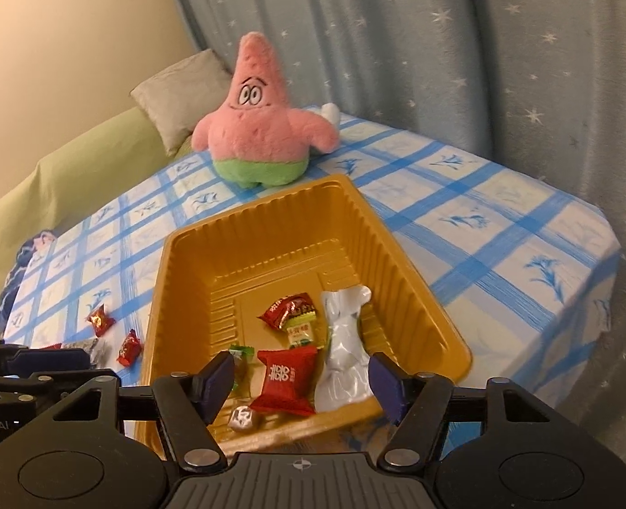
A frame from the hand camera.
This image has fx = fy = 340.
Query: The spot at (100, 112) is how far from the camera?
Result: 1348 millimeters.
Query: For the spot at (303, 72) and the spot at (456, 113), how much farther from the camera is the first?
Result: 427 millimeters.
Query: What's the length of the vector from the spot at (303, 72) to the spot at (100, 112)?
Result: 1123 millimeters.
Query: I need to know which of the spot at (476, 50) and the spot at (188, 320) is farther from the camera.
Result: The spot at (476, 50).
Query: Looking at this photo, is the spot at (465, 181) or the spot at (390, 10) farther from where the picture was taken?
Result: The spot at (390, 10).
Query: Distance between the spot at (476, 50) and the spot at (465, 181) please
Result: 215 millimeters.
